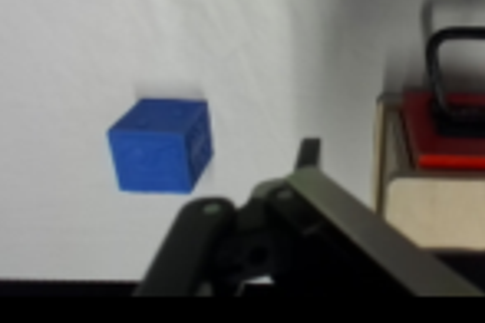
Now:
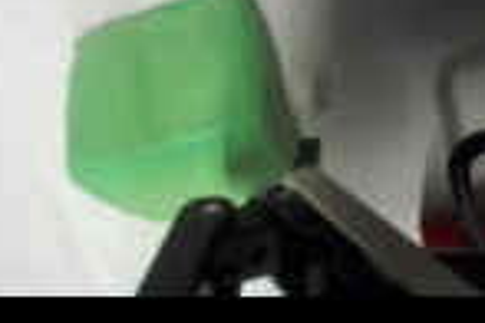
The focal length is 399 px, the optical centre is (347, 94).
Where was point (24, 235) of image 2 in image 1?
out of view
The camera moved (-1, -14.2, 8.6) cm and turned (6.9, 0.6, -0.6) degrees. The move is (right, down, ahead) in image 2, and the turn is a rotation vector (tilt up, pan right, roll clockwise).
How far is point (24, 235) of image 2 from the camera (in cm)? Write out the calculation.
Match in image 1: out of view, so can't triangulate
Depth: about 21.4 cm
